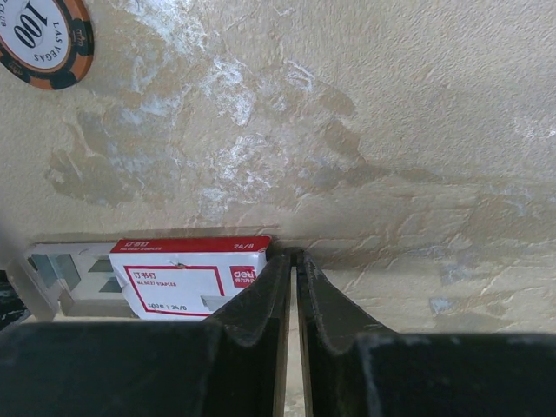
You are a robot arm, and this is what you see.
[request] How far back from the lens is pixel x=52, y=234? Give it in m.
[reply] Approximately 0.176 meters
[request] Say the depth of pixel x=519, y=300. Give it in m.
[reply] Approximately 0.138 meters
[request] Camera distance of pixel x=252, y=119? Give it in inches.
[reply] Approximately 5.0 inches
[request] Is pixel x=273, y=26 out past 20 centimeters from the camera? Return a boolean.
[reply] False
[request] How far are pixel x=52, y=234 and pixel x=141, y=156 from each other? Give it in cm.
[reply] Approximately 6.8 centimeters
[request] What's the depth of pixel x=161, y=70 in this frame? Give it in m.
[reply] Approximately 0.125 meters
